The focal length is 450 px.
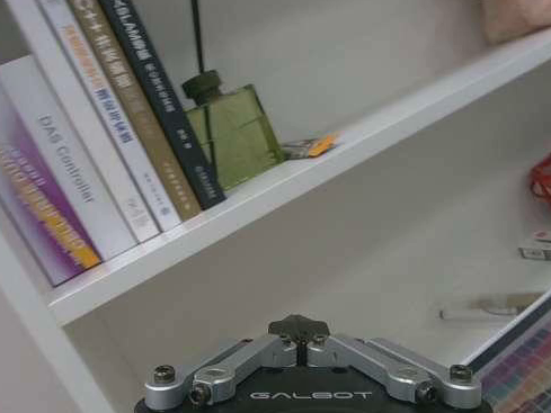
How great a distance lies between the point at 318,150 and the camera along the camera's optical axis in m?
0.41

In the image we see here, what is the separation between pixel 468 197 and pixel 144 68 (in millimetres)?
593

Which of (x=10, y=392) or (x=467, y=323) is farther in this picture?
(x=467, y=323)

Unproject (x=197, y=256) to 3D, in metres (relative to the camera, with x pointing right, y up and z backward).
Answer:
(-0.102, -0.066, -0.583)

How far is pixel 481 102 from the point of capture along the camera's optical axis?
76.0cm

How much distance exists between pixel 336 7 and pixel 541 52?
289mm

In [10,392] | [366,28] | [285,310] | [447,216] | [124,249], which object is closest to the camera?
[124,249]

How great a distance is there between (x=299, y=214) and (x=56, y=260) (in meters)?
0.35

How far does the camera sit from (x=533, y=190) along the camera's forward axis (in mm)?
795

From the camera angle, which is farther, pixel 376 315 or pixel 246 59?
pixel 376 315

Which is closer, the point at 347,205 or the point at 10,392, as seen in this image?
the point at 10,392

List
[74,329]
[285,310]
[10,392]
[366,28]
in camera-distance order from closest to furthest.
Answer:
[74,329] < [10,392] < [285,310] < [366,28]

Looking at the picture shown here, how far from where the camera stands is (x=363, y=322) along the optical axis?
2.241 ft

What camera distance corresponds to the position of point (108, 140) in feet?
1.18

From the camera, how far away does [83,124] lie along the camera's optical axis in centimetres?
35.4

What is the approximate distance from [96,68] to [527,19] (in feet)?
1.90

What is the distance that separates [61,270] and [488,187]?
27.36 inches

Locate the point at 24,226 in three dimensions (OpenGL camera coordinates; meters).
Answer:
(-0.196, -0.016, -0.344)

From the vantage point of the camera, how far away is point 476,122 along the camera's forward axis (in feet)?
2.50

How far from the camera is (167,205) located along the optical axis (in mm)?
380

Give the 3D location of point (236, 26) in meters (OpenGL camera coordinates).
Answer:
(-0.052, 0.237, -0.593)

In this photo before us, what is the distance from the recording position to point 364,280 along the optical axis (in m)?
0.68

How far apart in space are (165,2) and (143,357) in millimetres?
446
